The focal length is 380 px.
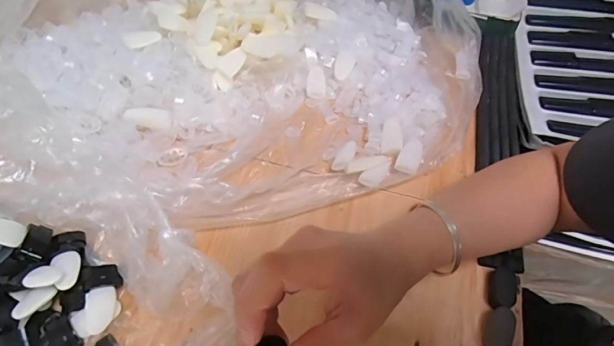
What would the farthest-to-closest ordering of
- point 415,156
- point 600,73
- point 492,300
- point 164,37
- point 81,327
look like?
point 600,73
point 164,37
point 415,156
point 492,300
point 81,327

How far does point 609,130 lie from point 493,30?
0.285 meters

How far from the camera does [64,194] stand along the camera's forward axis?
33.0 centimetres

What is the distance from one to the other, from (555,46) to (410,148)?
35.1 centimetres

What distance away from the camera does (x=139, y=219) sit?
1.108ft

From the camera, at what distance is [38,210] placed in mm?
315

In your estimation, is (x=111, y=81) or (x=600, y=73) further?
(x=600, y=73)

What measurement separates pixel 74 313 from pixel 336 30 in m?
0.424

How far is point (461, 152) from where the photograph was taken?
432 millimetres

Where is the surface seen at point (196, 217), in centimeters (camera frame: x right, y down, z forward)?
(-10.6, 4.2, 36.1)

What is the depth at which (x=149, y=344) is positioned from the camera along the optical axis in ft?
1.054

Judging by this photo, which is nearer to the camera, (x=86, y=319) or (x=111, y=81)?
(x=86, y=319)

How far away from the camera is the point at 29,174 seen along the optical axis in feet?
1.099

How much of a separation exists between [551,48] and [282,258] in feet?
1.966

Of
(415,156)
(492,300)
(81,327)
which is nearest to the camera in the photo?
(81,327)

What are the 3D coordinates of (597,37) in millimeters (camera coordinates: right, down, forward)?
(452, -211, 588)

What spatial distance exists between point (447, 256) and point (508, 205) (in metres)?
0.084

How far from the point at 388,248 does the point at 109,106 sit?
349mm

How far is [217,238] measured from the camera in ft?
1.224

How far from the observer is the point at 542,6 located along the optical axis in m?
0.607

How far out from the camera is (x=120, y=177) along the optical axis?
1.167ft

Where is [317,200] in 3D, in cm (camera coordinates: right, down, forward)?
(1.1, 2.8, 38.8)
